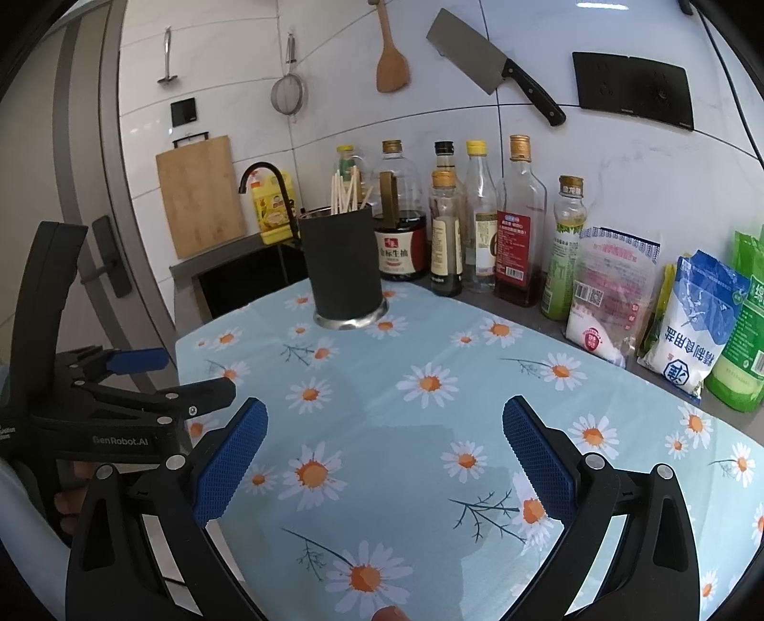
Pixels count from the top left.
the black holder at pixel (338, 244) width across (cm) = 10.1
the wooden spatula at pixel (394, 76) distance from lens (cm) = 44.9
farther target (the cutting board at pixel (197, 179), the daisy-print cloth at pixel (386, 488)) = cutting board
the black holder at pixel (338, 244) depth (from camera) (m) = 0.374
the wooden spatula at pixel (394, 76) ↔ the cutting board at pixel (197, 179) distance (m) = 0.670
